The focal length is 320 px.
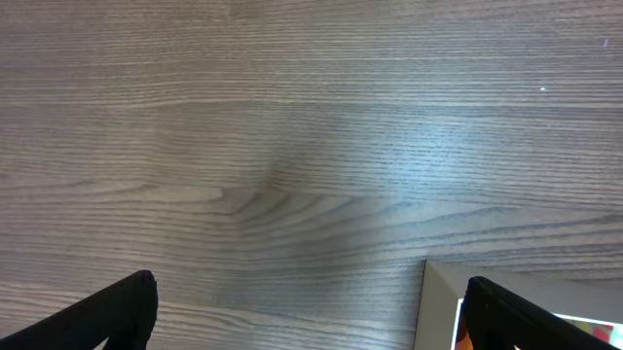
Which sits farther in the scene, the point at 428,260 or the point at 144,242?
the point at 144,242

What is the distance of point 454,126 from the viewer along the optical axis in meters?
0.294

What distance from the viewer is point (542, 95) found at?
28.5 centimetres

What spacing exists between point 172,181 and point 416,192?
245mm

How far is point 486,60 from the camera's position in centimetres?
29.0

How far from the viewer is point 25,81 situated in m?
0.347

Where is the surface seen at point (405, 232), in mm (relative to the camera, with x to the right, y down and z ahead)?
(88, 54, 301)

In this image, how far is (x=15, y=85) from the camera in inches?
13.72

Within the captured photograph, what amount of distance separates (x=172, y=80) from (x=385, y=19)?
223 millimetres

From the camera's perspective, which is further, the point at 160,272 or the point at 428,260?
the point at 160,272

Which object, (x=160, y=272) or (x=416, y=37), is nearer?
(x=416, y=37)

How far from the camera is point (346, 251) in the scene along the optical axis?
1.008 feet

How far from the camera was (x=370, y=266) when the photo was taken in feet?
1.000

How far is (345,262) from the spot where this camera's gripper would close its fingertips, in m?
0.220

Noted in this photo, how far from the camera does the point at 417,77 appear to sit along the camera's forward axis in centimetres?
29.8

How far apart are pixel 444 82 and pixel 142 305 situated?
0.296 metres

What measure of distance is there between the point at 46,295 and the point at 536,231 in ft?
1.670

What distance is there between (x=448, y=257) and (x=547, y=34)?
0.223 m

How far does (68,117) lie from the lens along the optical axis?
0.341 m

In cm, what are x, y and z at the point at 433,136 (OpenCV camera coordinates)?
(11.3, -3.7, 29.6)

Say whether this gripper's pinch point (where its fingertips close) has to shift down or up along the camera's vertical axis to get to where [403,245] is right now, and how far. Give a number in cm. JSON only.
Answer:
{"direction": "down", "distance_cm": 3.2}

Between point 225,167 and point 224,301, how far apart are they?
13.7cm

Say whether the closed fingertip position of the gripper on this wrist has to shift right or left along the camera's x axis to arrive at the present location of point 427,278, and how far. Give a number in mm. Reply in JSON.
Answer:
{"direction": "right", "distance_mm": 104}

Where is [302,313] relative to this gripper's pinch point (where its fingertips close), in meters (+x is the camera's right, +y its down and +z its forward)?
(-0.010, 0.103, 0.217)

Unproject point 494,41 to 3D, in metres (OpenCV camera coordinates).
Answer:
(0.167, -0.125, 0.289)
